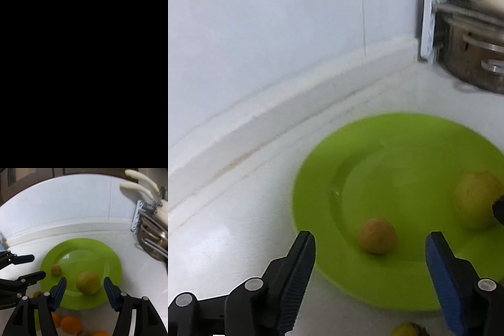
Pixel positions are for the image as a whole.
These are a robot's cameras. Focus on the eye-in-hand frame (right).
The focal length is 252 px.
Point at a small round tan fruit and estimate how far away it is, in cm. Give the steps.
Position in the image: (378, 235)
Edge pixels: (357, 242), (395, 232)
Span in pixels = sqrt((395 - 357)^2 + (242 - 232)^2) = 39 px
True span: about 3.0 cm
Distance from the camera = focal length * true span / span in pixels = 252 * 3.0 / 39 = 19.4 cm
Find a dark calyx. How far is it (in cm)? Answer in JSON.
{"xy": [421, 331], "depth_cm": 13.8}
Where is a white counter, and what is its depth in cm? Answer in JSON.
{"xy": [181, 247], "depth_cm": 19.6}
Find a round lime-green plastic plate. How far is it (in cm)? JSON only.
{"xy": [406, 149], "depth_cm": 27.3}
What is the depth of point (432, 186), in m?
0.238
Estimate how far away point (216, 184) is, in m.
0.252
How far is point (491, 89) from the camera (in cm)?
36.3
